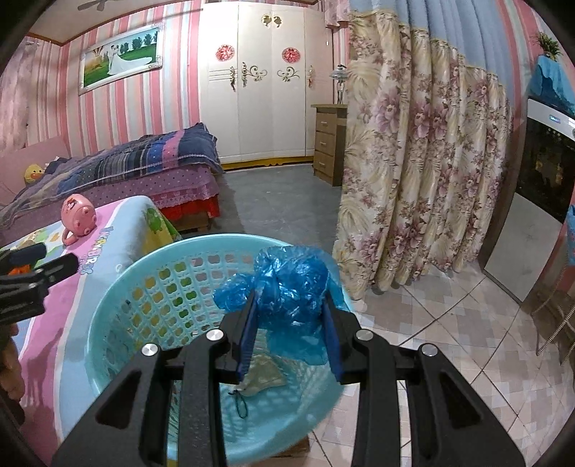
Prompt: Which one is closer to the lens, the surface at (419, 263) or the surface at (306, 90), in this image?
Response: surface at (419, 263)

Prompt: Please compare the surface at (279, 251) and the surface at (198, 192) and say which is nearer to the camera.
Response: surface at (279, 251)

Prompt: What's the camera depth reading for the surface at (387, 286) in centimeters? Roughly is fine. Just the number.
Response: 77

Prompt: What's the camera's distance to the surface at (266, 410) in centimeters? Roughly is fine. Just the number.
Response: 26

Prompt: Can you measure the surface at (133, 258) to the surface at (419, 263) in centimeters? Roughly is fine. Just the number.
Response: 90

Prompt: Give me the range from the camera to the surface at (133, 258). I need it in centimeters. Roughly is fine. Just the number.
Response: 28

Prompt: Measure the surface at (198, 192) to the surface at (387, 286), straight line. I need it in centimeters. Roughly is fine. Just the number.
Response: 96

